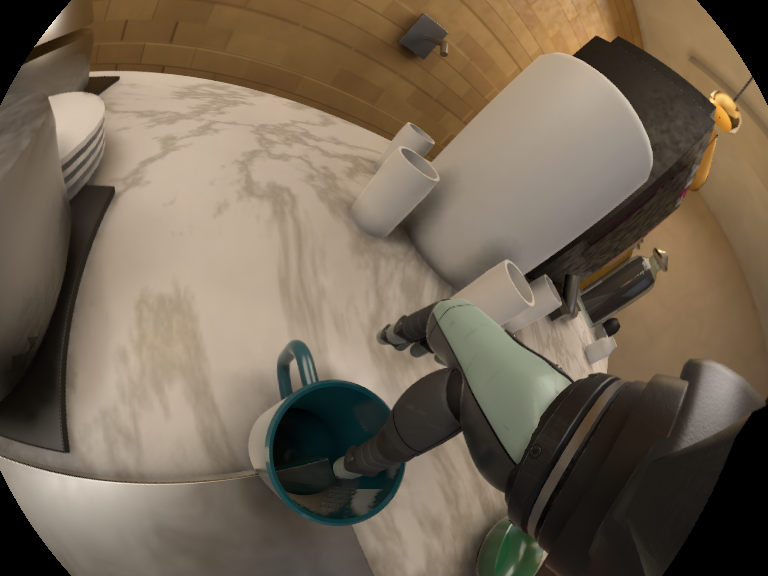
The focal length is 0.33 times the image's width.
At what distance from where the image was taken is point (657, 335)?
175.6 centimetres

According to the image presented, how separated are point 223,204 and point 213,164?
0.086m

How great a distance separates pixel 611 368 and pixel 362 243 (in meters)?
3.592

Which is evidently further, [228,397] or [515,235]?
[515,235]

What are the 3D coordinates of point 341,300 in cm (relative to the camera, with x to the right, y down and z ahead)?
(-5.0, 1.5, 29.6)

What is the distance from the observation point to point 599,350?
89.7cm

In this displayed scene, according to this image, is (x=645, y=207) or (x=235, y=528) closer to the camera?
(x=235, y=528)

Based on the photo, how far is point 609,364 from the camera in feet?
7.348

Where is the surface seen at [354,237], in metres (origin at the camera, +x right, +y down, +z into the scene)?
(-0.043, -0.074, 0.370)

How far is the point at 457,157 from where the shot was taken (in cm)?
36.7

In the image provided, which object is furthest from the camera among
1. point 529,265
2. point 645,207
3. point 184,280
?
point 645,207

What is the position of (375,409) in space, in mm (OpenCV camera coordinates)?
(-5, 78, 151)

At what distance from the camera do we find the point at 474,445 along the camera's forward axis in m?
0.070

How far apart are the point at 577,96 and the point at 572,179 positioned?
4.89 inches

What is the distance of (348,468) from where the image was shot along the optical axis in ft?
0.390

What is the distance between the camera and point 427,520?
0.641 feet

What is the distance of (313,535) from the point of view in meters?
0.122

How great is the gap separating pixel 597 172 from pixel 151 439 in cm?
56.2

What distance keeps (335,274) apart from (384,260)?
3.82 inches

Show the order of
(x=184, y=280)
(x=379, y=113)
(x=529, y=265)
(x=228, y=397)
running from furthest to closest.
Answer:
(x=379, y=113)
(x=529, y=265)
(x=184, y=280)
(x=228, y=397)

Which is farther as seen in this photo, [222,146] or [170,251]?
[222,146]

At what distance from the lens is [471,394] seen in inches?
3.06

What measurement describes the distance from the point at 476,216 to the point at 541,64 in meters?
0.291
